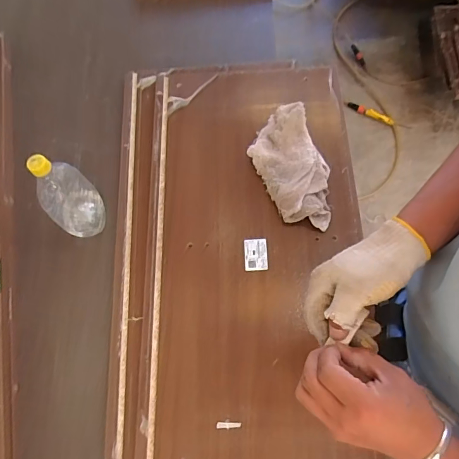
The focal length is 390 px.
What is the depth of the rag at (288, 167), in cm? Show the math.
Opposite edges: (275, 110), (324, 232)
Actual span ≈ 25.4 cm
Span in pixels = √((324 − 275)² + (232 − 110)²) = 131 px
Depth = focal length × actual span / span in pixels = 390 × 25.4 / 131 = 75.6 cm
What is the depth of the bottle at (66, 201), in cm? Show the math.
Opposite edges: (28, 158), (102, 232)
Actual span ≈ 18.3 cm
Span in pixels = √((102 − 28)² + (232 − 158)²) = 105 px
Depth = focal length × actual span / span in pixels = 390 × 18.3 / 105 = 68.0 cm
